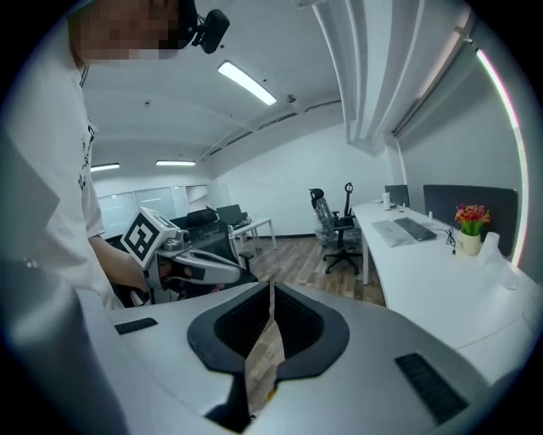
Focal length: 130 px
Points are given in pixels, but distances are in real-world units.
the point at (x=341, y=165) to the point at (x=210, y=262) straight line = 9.9 ft
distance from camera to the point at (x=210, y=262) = 0.6 ft
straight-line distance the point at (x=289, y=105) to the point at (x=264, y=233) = 11.6 ft
